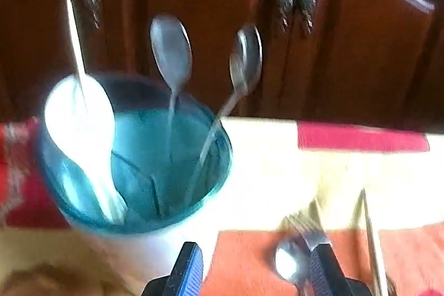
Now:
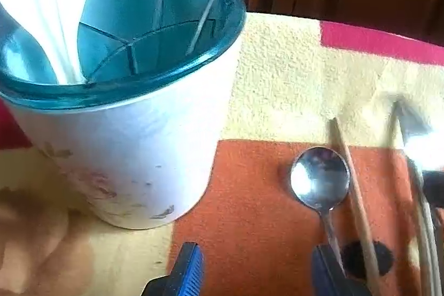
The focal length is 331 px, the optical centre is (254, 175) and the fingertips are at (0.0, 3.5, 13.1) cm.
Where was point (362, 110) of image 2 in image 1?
[334, 197]
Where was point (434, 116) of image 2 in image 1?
[396, 197]
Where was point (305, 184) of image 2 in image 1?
[285, 264]
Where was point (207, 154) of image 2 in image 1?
[210, 243]
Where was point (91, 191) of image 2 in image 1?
[124, 275]
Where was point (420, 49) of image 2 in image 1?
[383, 139]
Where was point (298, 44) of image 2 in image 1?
[279, 147]
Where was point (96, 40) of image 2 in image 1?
[122, 163]
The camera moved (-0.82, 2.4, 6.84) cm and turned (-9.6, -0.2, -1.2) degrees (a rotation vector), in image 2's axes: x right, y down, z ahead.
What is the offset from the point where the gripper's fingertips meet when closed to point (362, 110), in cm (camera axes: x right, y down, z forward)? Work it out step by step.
Match in image 1: (334, 197)
Lens distortion: too large to triangulate
Estimated depth ~ 25.7 cm
Right of the camera ~ 8.8 cm
Down from the camera ~ -5.3 cm
From the fingertips = (right, down, depth) - fingertips = (8.8, -5.3, 25.7) - (0.0, 3.5, 13.1) = (8.8, -8.8, 12.6) cm
Between the fingers? no
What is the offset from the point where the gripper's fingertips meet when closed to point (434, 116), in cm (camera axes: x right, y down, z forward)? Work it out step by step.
Match in image 1: (396, 197)
Lens distortion: too large to triangulate
Estimated depth ~ 26.3 cm
Right of the camera ~ 16.2 cm
Down from the camera ~ -5.3 cm
From the fingertips = (right, down, depth) - fingertips = (16.2, -5.3, 26.3) - (0.0, 3.5, 13.1) = (16.2, -8.8, 13.2) cm
Between the fingers? no
